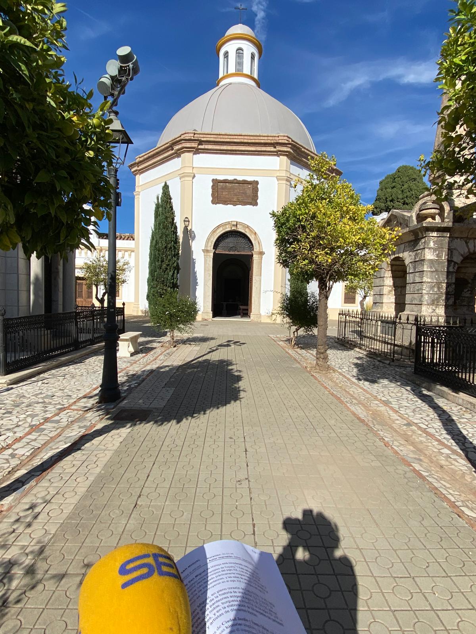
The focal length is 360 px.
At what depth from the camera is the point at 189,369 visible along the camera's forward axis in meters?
8.82

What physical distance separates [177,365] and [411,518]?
6940mm

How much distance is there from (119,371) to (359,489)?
6264 millimetres

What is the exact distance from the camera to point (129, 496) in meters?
3.27

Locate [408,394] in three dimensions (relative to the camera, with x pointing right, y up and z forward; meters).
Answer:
(3.35, -1.52, 7.07)

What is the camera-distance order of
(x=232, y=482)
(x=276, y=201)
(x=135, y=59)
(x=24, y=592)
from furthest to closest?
(x=276, y=201)
(x=135, y=59)
(x=232, y=482)
(x=24, y=592)

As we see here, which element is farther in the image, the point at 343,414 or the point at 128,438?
the point at 343,414

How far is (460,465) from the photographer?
13.5 feet

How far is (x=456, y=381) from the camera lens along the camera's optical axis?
6.89 meters

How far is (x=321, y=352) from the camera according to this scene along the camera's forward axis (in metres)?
9.06

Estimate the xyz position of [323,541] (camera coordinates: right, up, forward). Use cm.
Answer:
(65, -171, 274)

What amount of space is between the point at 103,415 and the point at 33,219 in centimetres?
363

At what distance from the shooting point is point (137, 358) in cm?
1015

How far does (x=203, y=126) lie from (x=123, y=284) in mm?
13994

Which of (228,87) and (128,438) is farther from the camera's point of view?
(228,87)

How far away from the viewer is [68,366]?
8.86 m

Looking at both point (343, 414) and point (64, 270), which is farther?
point (64, 270)

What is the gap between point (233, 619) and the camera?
1100mm

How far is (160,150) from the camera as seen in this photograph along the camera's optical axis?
2386 centimetres

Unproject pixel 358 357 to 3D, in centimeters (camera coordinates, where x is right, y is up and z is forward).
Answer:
(373, -126, 1117)

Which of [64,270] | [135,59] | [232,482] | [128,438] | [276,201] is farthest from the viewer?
[276,201]

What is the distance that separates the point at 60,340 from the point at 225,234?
14709 millimetres

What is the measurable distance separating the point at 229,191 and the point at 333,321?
10878mm
